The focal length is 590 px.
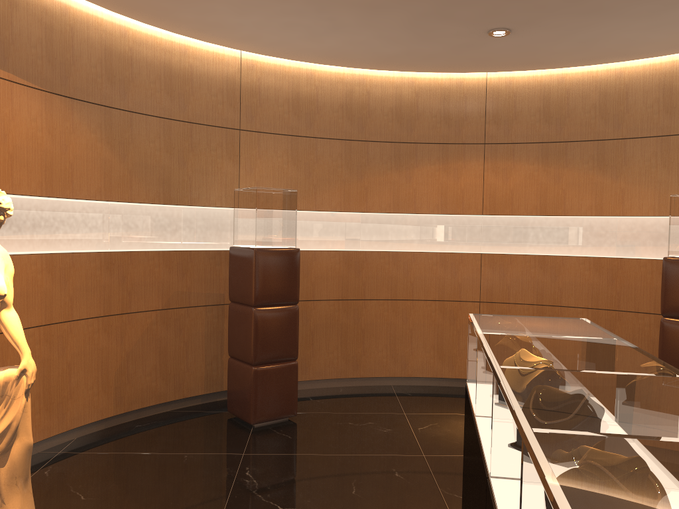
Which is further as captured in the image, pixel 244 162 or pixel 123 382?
pixel 244 162

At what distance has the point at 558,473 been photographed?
1.06m

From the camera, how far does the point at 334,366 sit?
6.16 m

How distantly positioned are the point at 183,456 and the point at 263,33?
3.45m

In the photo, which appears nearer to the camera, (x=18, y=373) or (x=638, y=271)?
(x=18, y=373)

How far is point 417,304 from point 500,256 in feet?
3.28

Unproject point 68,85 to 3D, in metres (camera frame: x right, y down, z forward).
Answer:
(-2.00, -1.24, 4.34)

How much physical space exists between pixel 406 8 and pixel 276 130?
6.33 ft

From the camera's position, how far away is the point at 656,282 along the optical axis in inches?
217

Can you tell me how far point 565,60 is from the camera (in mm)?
5567

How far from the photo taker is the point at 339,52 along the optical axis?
547cm

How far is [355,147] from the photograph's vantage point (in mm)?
6112

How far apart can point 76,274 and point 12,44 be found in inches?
65.2

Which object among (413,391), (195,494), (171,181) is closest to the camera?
(195,494)

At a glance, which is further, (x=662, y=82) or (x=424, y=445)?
(x=662, y=82)

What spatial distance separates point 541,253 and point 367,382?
2267 millimetres

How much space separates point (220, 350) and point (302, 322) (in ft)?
2.95

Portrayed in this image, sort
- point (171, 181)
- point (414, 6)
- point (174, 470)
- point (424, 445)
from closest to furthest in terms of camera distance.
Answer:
point (174, 470) → point (414, 6) → point (424, 445) → point (171, 181)

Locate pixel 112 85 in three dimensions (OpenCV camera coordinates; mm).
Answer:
(-1806, -1347, 4676)

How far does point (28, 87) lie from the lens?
4.02m

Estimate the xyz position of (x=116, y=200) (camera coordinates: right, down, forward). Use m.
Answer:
(-1.80, -0.44, 4.75)

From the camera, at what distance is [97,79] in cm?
456

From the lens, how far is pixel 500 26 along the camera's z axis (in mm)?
4697
